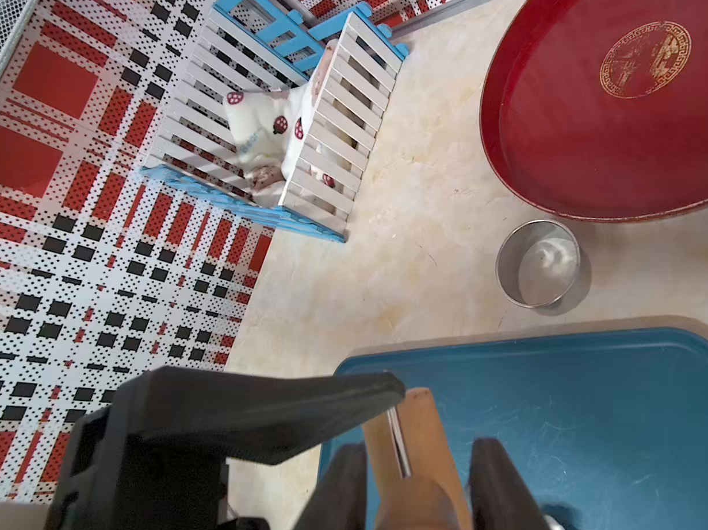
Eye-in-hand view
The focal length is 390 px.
Which of the red round tray near (695, 68) and point (219, 345) is at the greater distance from the camera?
point (219, 345)

Which of point (345, 217) and point (601, 282) is at the greater distance from the camera?
point (345, 217)

Which of point (398, 335) and point (15, 175) is at the greater distance from the camera?
point (15, 175)

Which of point (322, 525) and point (602, 171) is at the greater distance from the camera?
point (602, 171)

What's the spatial distance between point (602, 171) and the red round tray near (695, 68)? Use mm.
101 mm

